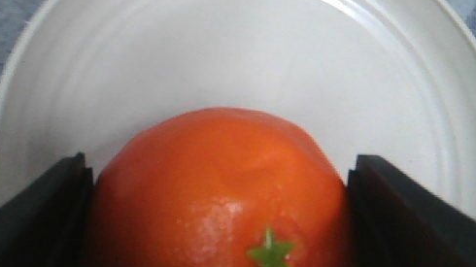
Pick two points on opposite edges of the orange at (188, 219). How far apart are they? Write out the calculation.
True span ≈ 5.6 cm
Edges: (88, 219), (349, 219)
Span in pixels = 349 − 88 = 261 px
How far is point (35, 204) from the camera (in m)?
0.087
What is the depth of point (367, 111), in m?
0.214
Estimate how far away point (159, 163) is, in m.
0.098
